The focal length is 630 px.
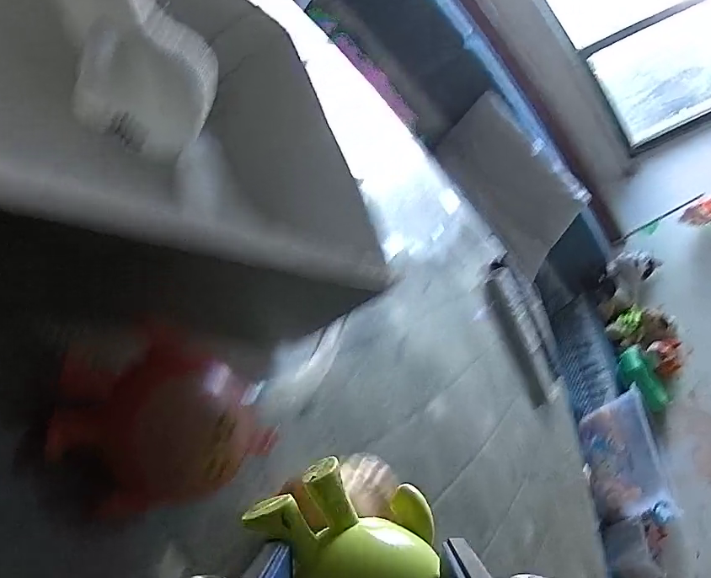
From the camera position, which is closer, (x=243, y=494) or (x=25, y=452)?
(x=25, y=452)

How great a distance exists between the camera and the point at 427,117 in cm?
202.2

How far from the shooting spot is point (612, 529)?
1727 millimetres

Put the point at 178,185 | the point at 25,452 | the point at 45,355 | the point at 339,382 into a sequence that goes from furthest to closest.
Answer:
1. the point at 339,382
2. the point at 178,185
3. the point at 45,355
4. the point at 25,452

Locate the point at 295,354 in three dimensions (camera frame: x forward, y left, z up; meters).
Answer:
(0.314, 0.030, -0.033)

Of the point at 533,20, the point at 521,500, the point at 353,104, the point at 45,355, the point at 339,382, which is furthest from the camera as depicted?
the point at 533,20

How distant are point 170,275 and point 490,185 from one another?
6.468 ft

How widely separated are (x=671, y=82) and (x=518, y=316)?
2.730m

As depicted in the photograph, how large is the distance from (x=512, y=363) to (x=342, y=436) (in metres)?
0.356

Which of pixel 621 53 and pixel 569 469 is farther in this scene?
pixel 621 53

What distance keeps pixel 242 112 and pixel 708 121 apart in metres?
3.178

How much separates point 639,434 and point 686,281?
0.892 meters

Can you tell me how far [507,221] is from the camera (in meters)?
2.109

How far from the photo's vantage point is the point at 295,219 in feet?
1.038

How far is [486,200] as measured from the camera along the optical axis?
207.5 cm

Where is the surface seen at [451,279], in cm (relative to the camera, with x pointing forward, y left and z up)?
(57.4, -8.8, 1.0)

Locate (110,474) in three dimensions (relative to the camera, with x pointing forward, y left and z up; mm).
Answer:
(189, 81, -59)

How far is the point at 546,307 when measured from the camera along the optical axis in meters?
2.442

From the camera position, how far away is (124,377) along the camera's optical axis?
6.81 inches

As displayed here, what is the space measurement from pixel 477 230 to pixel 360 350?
417mm

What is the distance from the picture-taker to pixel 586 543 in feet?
1.910

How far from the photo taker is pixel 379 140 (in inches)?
23.60

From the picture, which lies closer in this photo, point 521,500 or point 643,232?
point 521,500
